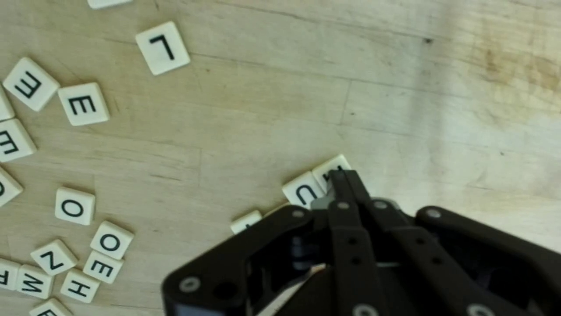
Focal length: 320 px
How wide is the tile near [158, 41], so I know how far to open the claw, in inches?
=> roughly 0.8 inches
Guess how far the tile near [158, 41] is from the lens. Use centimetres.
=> Around 14.5 centimetres.
